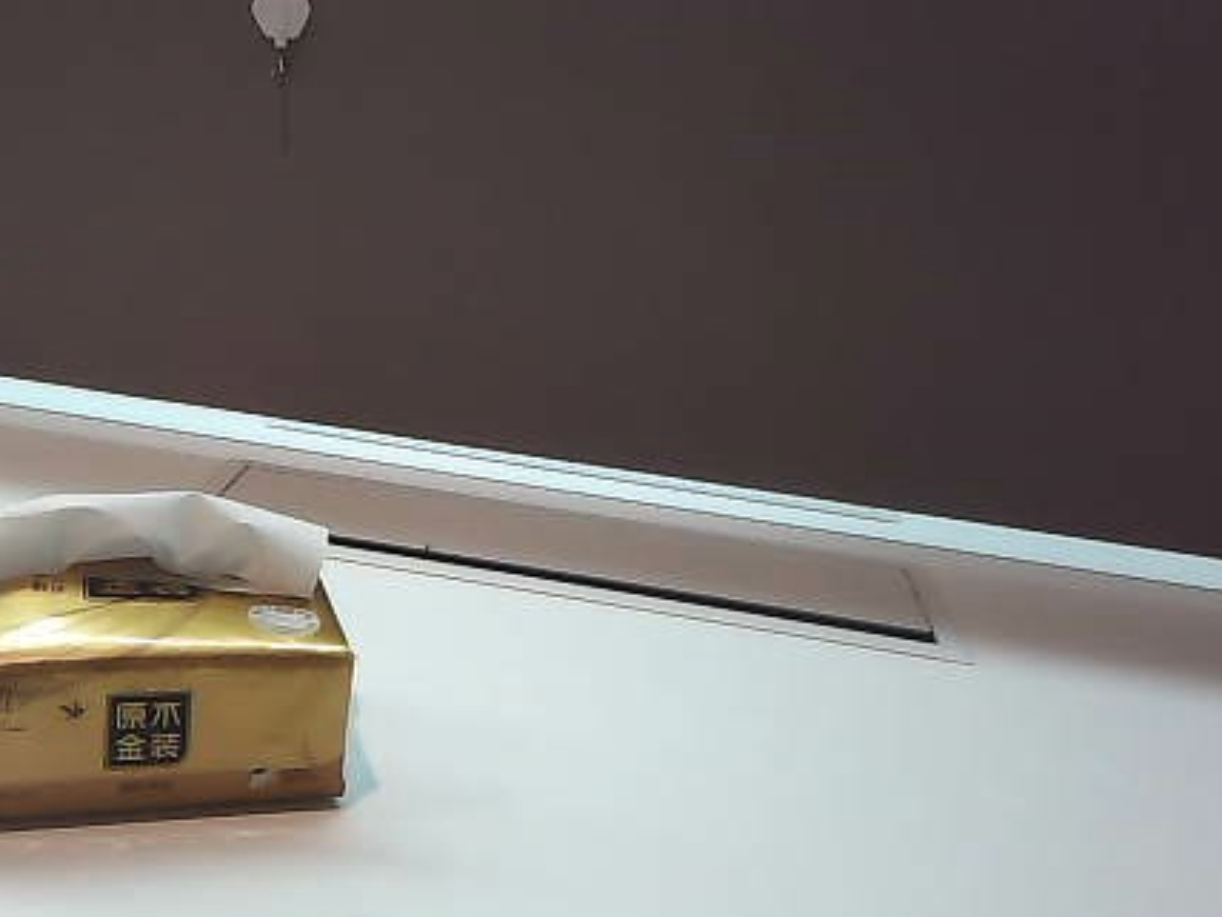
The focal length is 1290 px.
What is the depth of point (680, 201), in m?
0.689
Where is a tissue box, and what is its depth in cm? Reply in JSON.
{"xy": [118, 689], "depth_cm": 40.9}
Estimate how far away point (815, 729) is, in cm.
52.8
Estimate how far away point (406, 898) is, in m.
0.402
